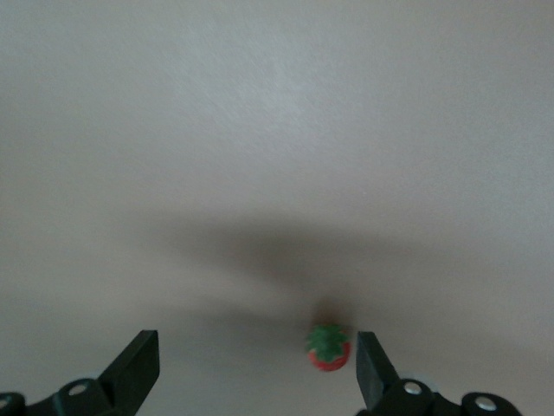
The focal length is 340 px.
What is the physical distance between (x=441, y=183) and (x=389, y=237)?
0.05 m

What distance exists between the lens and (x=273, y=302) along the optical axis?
0.25 m

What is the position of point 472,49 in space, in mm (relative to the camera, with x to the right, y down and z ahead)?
(130, -109, 225)

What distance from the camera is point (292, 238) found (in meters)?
0.24

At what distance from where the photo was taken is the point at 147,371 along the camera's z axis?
0.452 ft

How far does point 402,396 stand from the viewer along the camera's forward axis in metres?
0.10

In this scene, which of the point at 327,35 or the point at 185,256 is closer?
the point at 327,35

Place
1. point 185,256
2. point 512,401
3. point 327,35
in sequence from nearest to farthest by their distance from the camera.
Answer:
point 327,35
point 185,256
point 512,401

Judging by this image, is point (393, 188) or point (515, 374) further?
point (515, 374)

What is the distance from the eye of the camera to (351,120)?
0.756ft

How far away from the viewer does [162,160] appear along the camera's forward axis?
23.2 centimetres

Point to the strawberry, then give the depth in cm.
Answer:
[329,348], 24.0 cm

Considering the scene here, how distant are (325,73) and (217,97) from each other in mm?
75

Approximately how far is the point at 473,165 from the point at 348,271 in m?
0.12

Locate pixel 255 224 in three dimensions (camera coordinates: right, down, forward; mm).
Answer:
(-17, 9, 240)

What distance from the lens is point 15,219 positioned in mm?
237

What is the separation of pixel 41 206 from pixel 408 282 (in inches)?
10.66

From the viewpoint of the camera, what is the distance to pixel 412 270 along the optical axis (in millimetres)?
247
